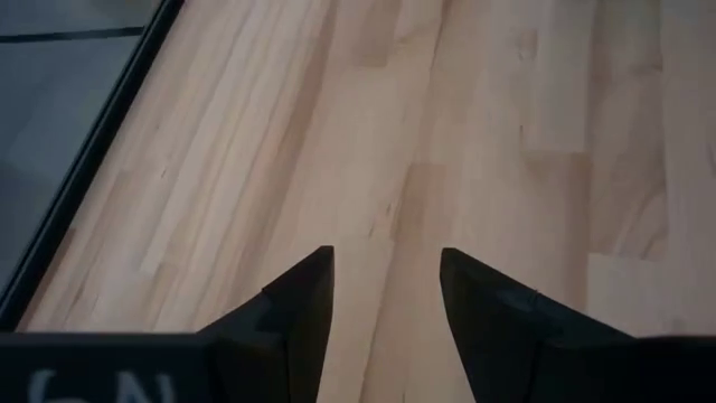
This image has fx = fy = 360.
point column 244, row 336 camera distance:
5.8 cm
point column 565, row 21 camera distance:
34.0 cm
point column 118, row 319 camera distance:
36.3 cm
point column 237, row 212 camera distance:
37.0 cm
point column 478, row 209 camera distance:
30.0 cm
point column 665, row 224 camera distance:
25.9 cm
